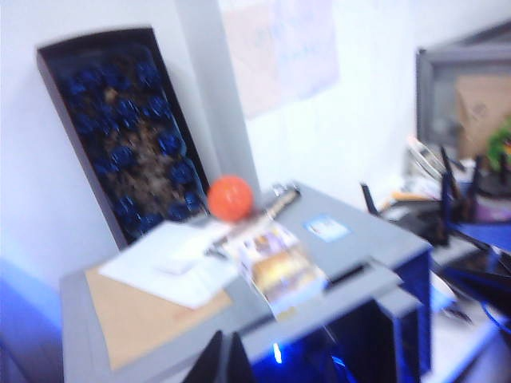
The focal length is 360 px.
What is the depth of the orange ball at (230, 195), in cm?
58.7
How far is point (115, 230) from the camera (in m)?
0.744
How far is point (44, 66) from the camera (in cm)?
66.0
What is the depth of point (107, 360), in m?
0.392
